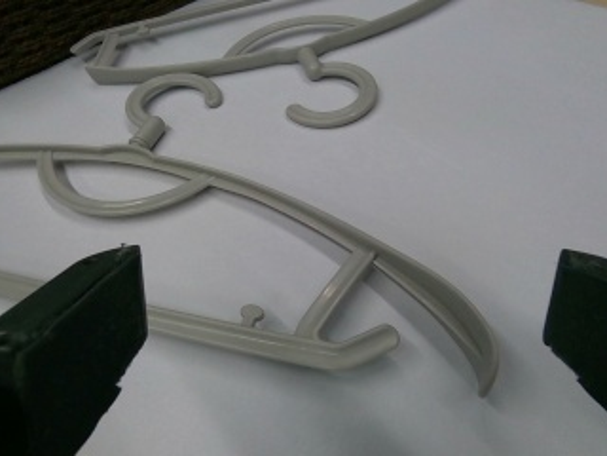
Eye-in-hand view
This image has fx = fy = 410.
farther from viewpoint the surface at (331, 118) vs the surface at (494, 299)	the surface at (331, 118)
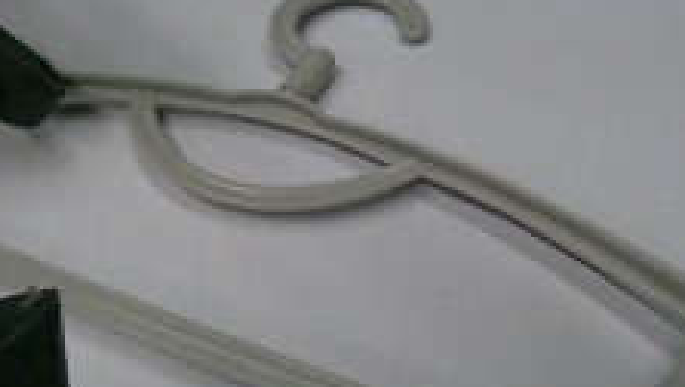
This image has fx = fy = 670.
farther from viewpoint the surface at (413, 7) vs the surface at (136, 277)	the surface at (413, 7)
